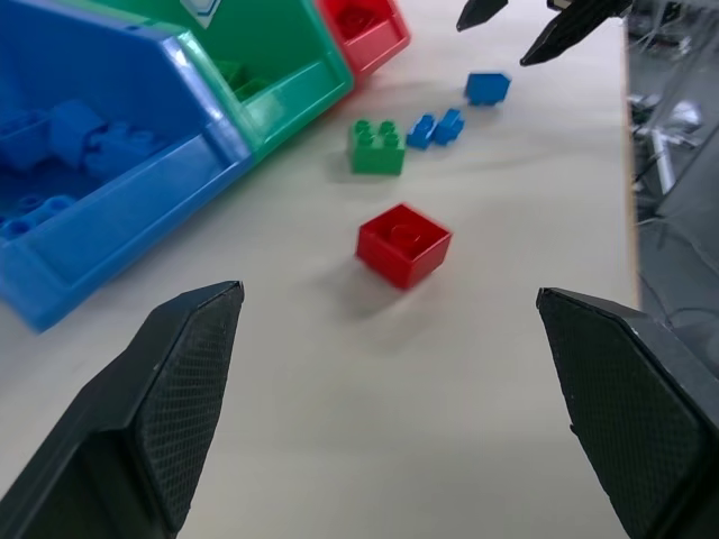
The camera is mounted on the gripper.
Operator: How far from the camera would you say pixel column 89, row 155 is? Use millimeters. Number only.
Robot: 230
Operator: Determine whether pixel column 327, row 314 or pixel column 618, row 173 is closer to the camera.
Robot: pixel column 327, row 314
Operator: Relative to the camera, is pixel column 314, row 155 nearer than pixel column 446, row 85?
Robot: Yes
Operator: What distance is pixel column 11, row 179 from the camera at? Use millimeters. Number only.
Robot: 235
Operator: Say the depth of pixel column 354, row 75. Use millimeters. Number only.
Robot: 310
